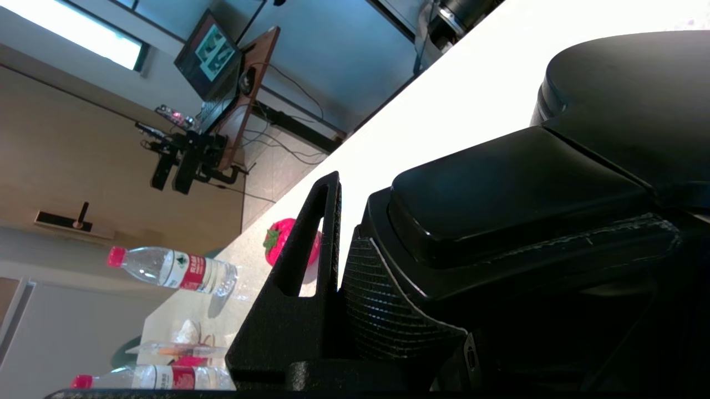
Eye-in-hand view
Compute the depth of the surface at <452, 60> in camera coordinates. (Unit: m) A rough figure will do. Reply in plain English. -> The distance between the lens and the surface at <452, 60> is 0.43m.
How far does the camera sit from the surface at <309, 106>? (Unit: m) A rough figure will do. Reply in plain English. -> In camera coordinates, the surface at <309, 106> has a depth of 1.92m.
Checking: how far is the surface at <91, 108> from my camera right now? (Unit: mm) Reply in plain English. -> In camera coordinates, the surface at <91, 108> has a depth of 2545mm.
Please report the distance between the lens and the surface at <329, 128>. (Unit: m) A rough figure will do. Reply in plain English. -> Seen from the camera, the surface at <329, 128> lies at a depth of 2.02m.
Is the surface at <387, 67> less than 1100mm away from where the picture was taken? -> No
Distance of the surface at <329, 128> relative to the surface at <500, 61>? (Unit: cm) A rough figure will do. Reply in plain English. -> Straight-line distance, the surface at <500, 61> to the surface at <329, 128>: 169cm.
